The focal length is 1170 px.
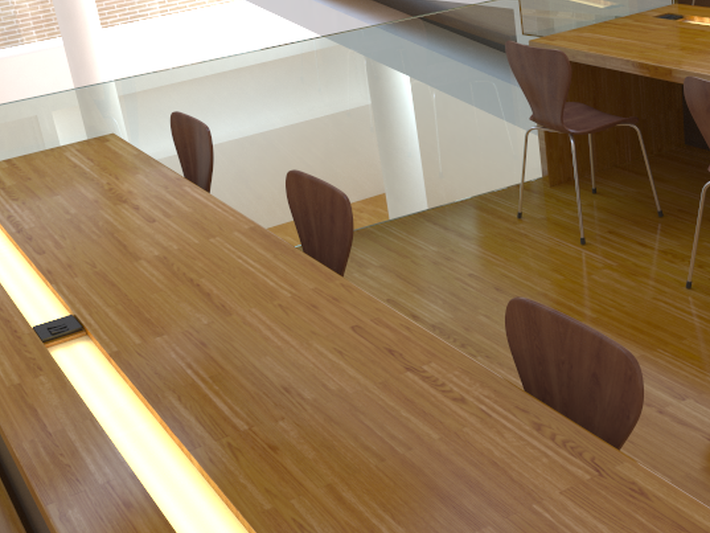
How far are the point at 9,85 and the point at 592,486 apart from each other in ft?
45.3

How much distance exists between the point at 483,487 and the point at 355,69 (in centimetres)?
294

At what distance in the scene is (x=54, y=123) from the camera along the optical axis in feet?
13.5

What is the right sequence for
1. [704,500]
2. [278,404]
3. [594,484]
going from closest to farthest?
[594,484]
[278,404]
[704,500]

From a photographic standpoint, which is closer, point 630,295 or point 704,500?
point 704,500

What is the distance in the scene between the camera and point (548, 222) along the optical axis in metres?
4.39

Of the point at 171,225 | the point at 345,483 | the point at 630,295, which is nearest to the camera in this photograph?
the point at 345,483

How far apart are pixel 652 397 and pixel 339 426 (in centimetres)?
138

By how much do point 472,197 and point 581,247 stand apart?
0.79 metres

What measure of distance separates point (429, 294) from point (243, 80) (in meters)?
1.06

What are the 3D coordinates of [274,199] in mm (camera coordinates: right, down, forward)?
(-300, -254, 4471)

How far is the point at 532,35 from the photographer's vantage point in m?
4.68

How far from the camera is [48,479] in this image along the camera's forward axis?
1.95 m

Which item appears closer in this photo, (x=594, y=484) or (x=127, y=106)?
(x=594, y=484)

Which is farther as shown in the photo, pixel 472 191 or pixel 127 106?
pixel 472 191

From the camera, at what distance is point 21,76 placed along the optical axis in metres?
14.5

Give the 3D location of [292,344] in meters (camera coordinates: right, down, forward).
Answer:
(-0.12, 0.15, 2.28)

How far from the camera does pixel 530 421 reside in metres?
1.86

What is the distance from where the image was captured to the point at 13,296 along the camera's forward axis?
2.84 meters

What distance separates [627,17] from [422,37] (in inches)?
35.2

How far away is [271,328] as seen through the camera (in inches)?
93.3

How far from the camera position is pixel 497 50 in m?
4.64

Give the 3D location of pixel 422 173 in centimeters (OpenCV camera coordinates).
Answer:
(27, -37, 467)
